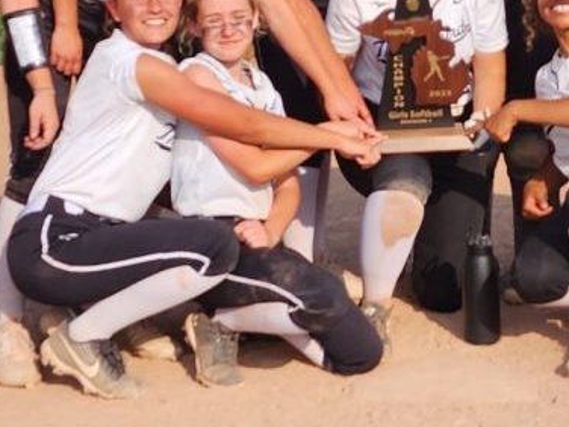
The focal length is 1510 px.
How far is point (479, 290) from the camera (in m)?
4.488
